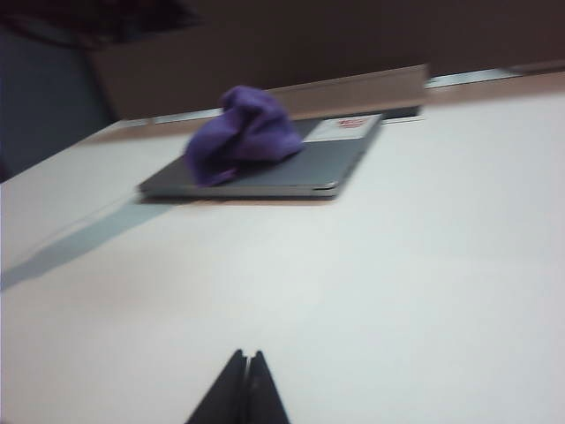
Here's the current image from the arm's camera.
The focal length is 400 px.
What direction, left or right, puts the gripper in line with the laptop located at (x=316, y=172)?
My answer: right.
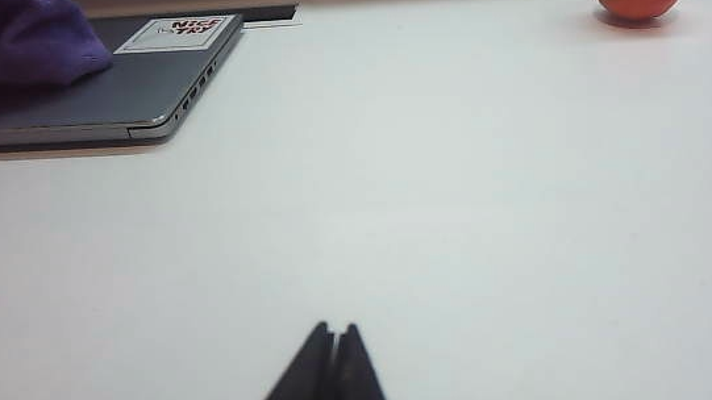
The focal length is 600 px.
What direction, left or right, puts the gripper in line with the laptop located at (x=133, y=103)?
My answer: left.
